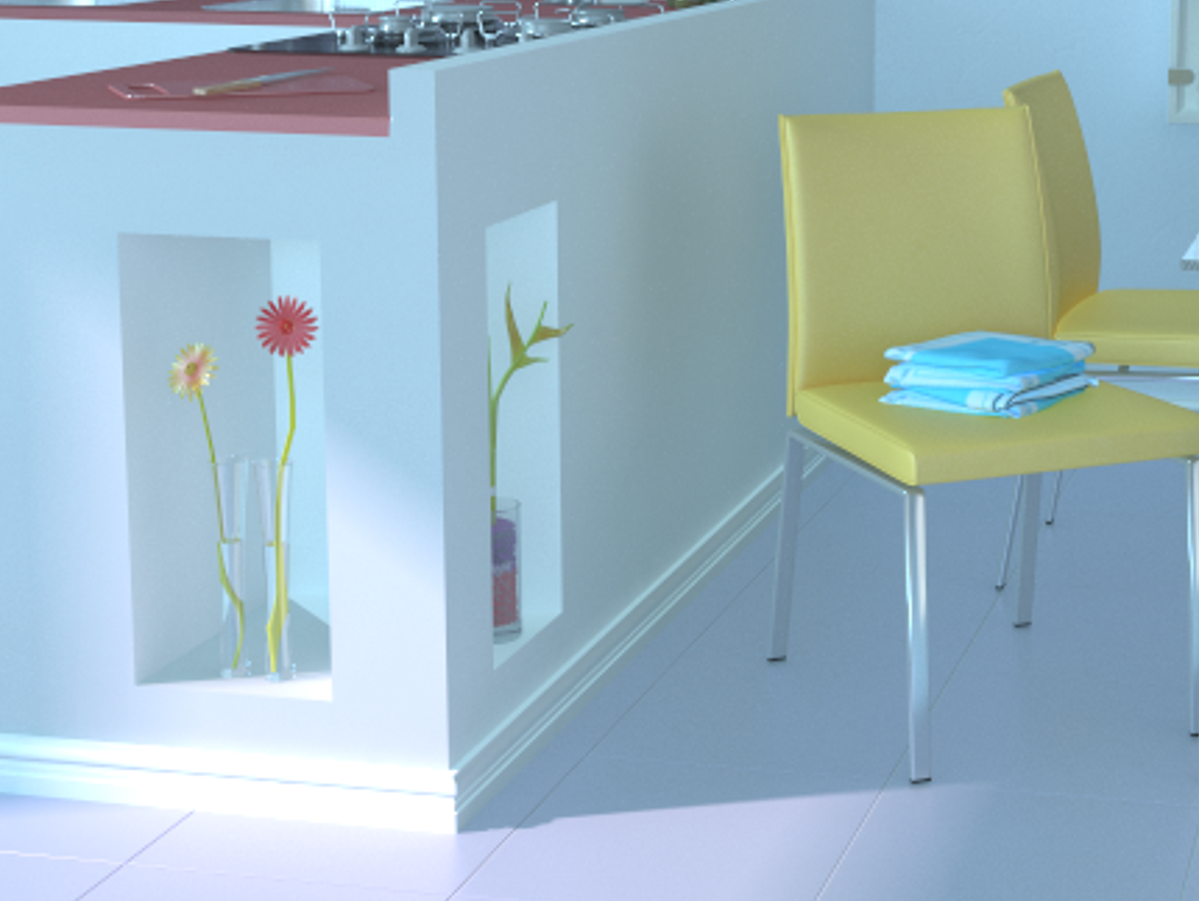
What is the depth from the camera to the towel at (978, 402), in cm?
296.9
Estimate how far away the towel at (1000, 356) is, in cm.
296.7
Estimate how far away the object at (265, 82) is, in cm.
282.4
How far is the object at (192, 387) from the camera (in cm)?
266.6
